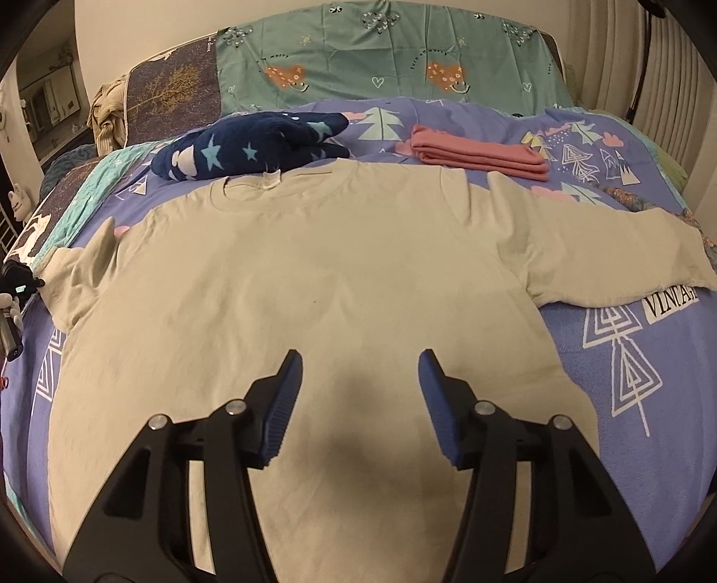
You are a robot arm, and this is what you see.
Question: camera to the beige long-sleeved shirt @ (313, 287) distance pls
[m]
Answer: 0.197 meters

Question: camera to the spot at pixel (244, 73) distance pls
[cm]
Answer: 75.0 centimeters

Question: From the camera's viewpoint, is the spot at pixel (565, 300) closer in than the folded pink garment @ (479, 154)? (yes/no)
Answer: Yes

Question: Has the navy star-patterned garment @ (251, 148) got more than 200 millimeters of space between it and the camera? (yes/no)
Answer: Yes

